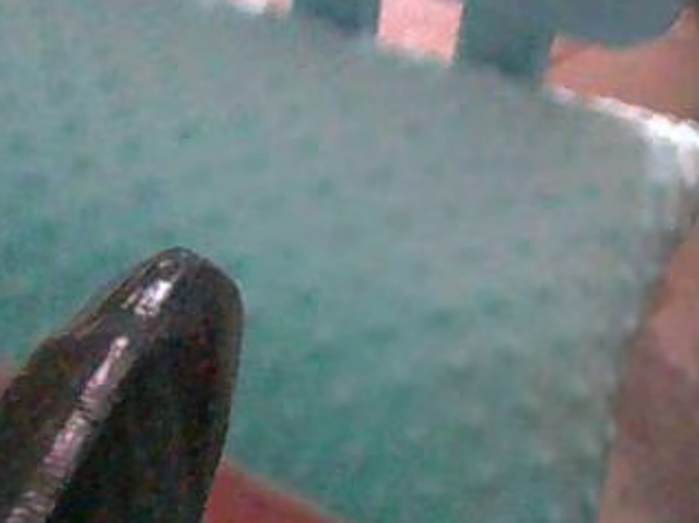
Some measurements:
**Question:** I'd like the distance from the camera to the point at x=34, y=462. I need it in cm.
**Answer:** 6.5 centimeters.

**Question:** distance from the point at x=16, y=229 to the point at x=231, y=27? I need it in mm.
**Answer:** 135 millimeters.

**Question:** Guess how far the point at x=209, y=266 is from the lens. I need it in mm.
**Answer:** 95 millimeters.

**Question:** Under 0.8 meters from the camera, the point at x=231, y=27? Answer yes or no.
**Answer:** Yes.

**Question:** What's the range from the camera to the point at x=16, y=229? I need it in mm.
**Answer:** 351 millimeters.

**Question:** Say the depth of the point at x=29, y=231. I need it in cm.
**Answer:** 34.9 centimeters.

